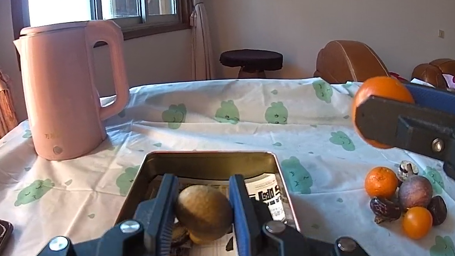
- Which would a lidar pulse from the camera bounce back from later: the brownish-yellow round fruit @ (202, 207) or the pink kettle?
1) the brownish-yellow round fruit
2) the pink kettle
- 2) the pink kettle
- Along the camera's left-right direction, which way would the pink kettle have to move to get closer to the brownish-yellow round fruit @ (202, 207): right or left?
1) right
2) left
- 1) right
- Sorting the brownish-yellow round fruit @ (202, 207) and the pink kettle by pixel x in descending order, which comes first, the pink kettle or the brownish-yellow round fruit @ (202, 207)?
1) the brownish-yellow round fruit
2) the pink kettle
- 1) the brownish-yellow round fruit
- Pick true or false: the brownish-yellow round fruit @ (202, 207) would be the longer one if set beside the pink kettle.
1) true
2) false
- 2) false
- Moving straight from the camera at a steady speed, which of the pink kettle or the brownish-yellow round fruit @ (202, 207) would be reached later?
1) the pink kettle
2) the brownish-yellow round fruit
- 1) the pink kettle
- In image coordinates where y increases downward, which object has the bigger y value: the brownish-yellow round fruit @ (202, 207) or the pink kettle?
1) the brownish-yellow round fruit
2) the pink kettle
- 1) the brownish-yellow round fruit
